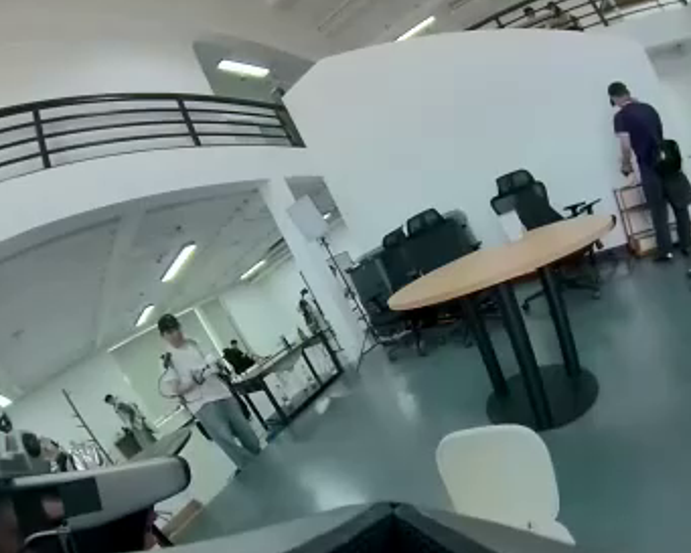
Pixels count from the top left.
Camera distance of the spot at pixel <323, 227>, in m? Number only.
2.80
Camera distance of the spot at pixel <420, 351>, in m? Number only.
2.45
Camera distance of the spot at pixel <394, 329>, in m? Number only.
3.03
Camera distance of the spot at pixel <513, 306>, in m? Number only.
0.97
Camera distance of the spot at pixel <398, 389>, in m? Number only.
2.08
